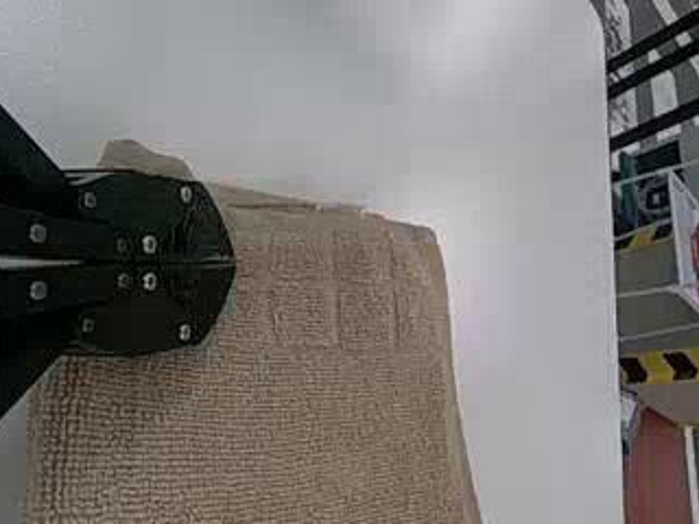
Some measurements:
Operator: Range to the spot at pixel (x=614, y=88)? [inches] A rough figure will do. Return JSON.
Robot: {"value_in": 77}
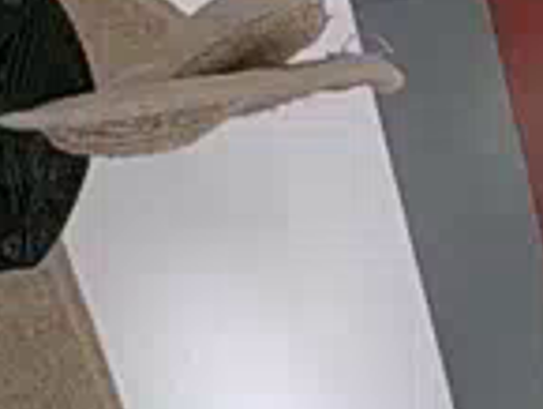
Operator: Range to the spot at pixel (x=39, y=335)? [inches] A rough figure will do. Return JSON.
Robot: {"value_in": 13}
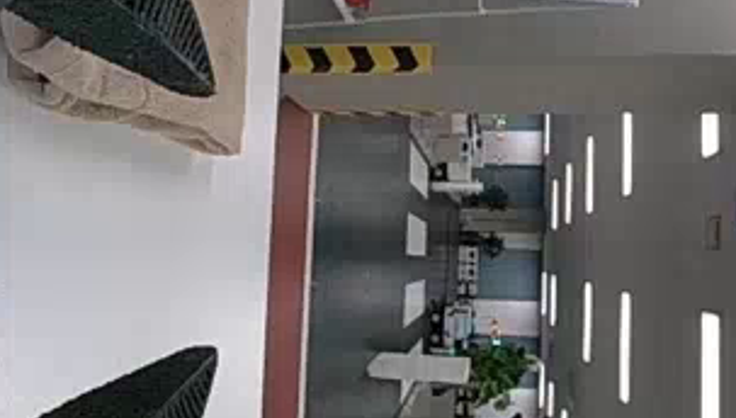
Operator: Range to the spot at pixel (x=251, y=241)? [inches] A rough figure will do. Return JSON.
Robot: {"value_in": 24}
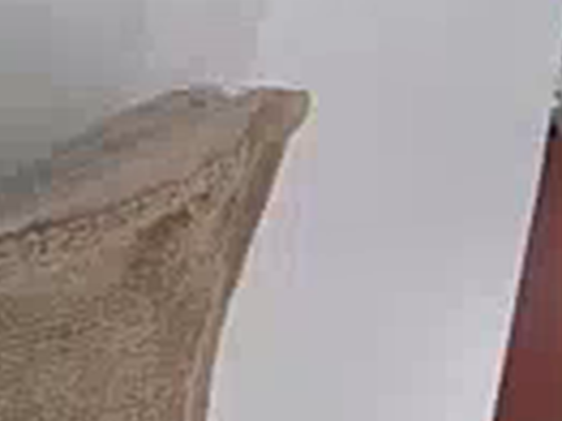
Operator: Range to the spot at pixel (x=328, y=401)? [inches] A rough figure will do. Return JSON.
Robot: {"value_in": 14}
